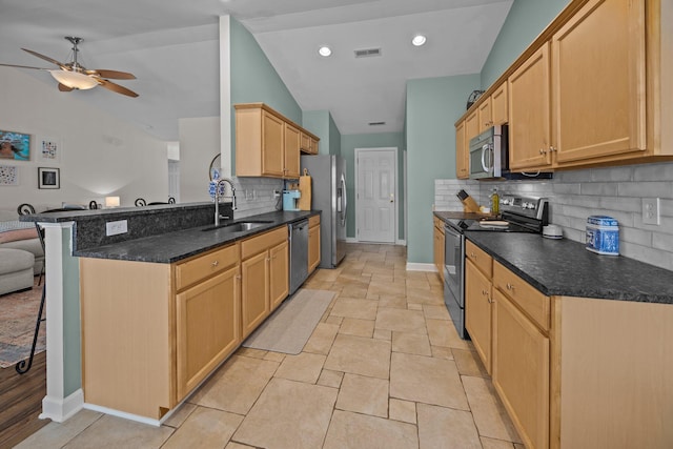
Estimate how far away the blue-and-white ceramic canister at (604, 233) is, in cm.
153.7
